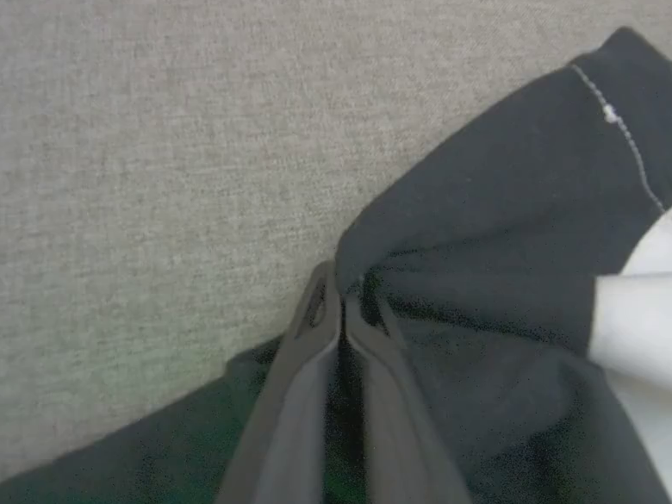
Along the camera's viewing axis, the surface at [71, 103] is eleven centimetres out.
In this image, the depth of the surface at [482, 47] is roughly thirteen centimetres.
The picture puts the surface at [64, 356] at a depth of nine centimetres.
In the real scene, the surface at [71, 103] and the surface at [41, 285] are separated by five centimetres, point to point.
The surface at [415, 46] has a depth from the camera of thirteen centimetres.
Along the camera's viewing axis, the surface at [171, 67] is twelve centimetres out.
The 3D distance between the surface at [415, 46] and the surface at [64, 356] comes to thirteen centimetres.
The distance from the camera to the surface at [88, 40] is twelve centimetres.
